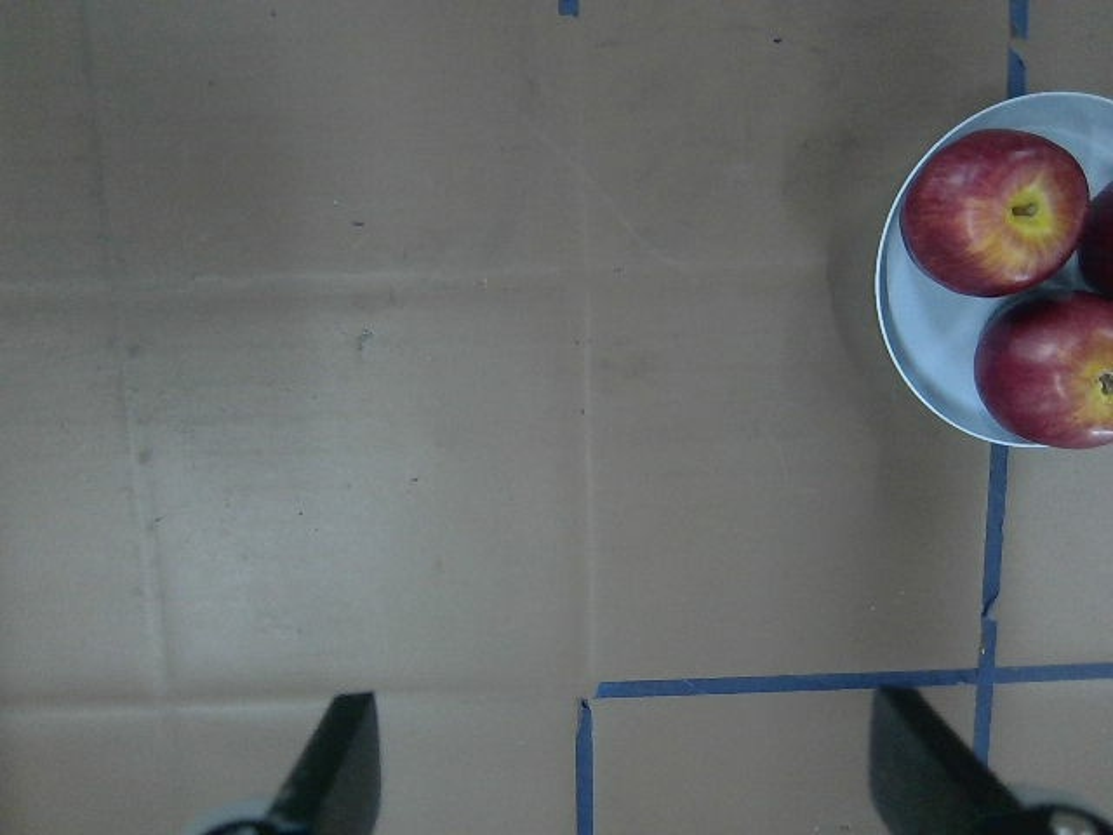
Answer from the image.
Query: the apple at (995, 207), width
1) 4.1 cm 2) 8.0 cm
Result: 2
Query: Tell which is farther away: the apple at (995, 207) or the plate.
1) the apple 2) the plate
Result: 2
